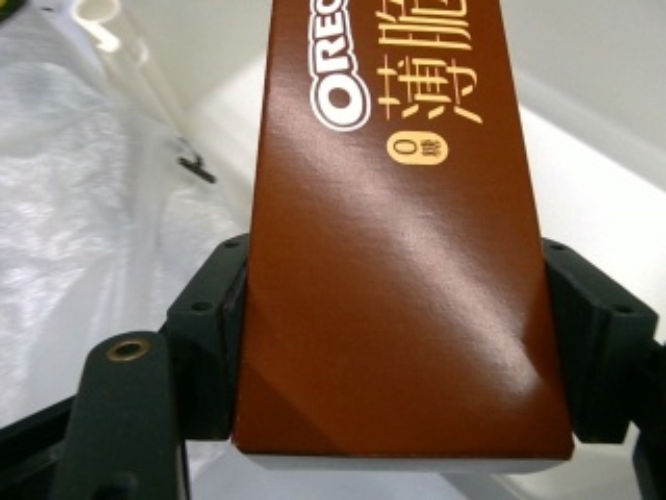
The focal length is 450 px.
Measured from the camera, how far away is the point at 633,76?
23.2 centimetres

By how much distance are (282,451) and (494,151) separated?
74 mm

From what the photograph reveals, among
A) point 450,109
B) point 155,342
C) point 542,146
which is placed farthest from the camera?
point 542,146

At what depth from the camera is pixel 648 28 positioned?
213mm

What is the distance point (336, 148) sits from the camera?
0.096 m

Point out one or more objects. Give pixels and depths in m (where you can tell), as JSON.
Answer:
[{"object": "bag", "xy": [34, 209]}, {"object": "box", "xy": [398, 157], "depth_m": 0.096}]

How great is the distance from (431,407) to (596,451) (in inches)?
5.68

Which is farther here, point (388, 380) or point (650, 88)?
point (650, 88)

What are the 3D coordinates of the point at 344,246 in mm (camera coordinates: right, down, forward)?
(2, -1, 89)

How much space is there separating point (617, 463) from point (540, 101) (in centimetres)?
19.5

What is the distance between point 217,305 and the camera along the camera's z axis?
74mm

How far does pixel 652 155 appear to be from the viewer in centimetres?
24.5

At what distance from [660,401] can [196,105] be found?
264 mm

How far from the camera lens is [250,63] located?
0.281m

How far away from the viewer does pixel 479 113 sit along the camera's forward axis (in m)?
0.103

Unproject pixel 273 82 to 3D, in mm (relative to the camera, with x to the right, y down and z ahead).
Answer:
(-14, -39, 106)

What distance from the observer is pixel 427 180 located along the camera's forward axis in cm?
9.4

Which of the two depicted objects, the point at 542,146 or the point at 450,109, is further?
the point at 542,146
